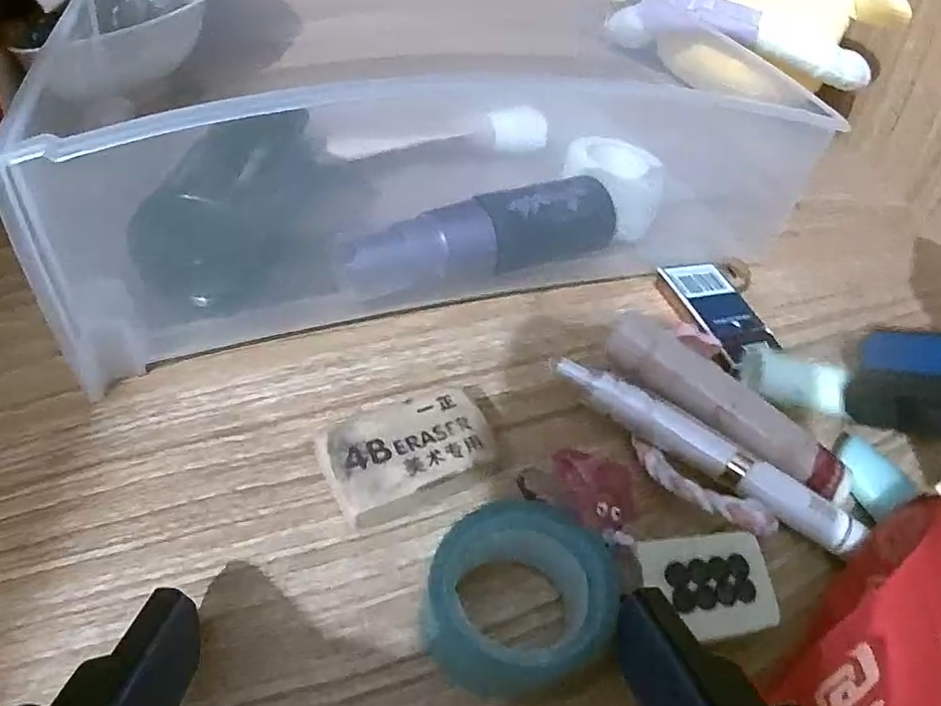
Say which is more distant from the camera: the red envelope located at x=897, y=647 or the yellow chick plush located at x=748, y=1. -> the yellow chick plush
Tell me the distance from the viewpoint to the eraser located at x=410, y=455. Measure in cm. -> ~14.0cm
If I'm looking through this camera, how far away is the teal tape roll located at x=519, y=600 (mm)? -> ~133mm
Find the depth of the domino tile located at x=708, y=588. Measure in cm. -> ~11.9cm
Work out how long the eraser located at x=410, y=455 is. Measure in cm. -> ~4.1cm
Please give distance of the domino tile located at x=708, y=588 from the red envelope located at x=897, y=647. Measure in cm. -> ~4.9cm
